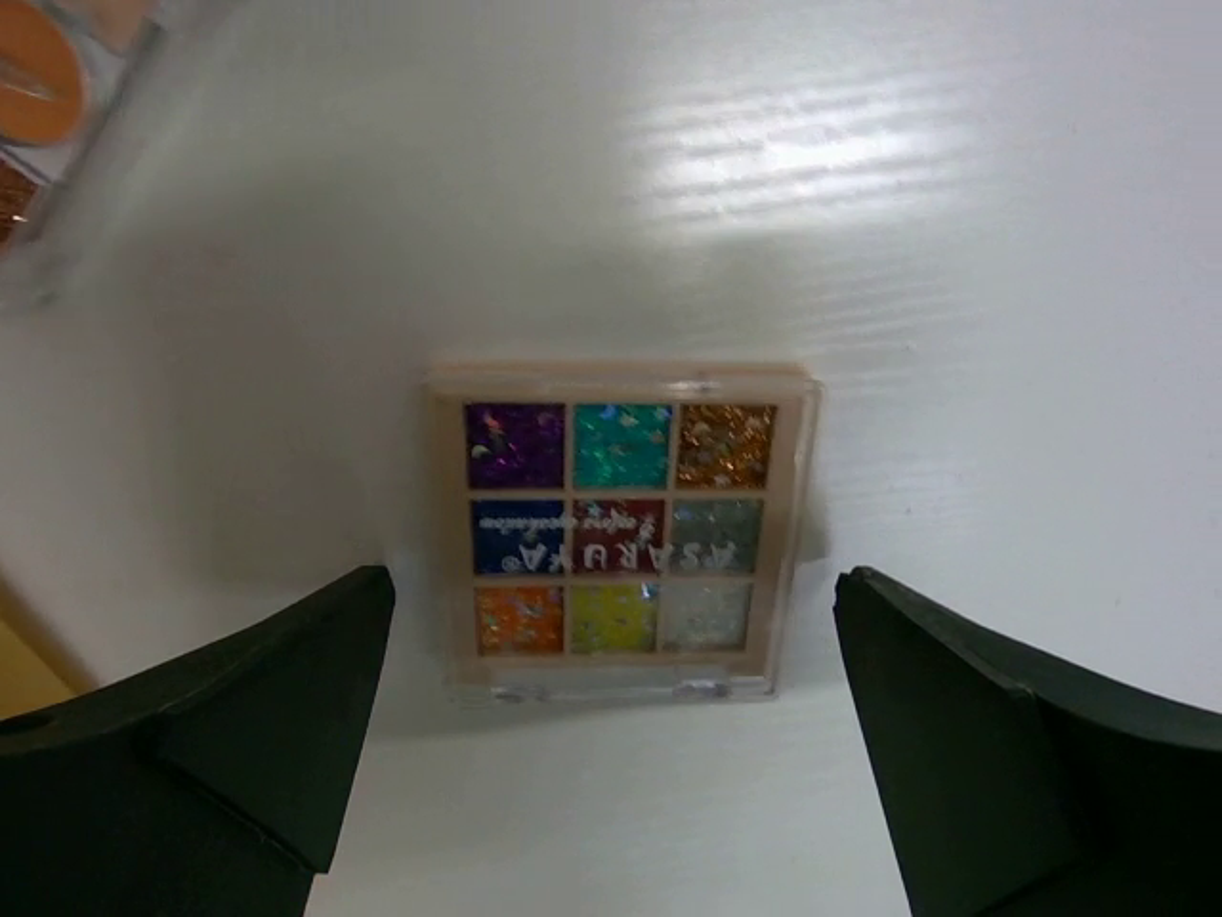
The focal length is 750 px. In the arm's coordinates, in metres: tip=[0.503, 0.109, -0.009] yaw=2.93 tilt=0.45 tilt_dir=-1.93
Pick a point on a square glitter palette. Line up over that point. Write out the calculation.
Square glitter palette: pixel (621, 501)
Where the gripper would land: (609, 569)
Offset right in the picture: about 0.003 m
Offset up in the picture: about 0.016 m
Picture right, in the arm's axes = (cos(yaw), sin(yaw)) = (cos(2.93), sin(2.93)) = (-0.978, 0.210)
Picture up, in the arm's axes = (-sin(yaw), cos(yaw)) = (-0.210, -0.978)
Move = offset right * picture right + offset up * picture up = 0.003 * (-0.978, 0.210) + 0.016 * (-0.210, -0.978) = (-0.006, -0.015) m
Target = tip + move = (0.503, 0.109) + (-0.006, -0.015) = (0.497, 0.094) m
Length of the move = sqrt((-0.006)^2 + (-0.015)^2) = 0.016 m
Lined up before the move (within 0.02 m)? 0.016 < 0.02, so yes
